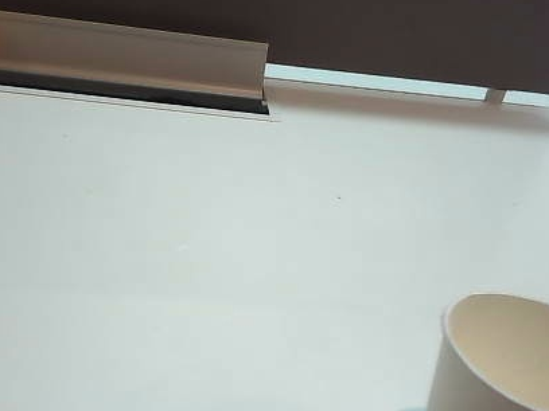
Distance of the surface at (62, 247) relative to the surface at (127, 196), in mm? 86 mm.
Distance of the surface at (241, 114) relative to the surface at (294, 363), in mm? 384 mm.
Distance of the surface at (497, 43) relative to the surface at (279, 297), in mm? 560 mm.
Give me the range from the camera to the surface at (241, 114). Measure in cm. 67 cm.
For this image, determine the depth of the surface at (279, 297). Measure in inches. 15 in.
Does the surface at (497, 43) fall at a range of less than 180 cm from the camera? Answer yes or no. Yes.
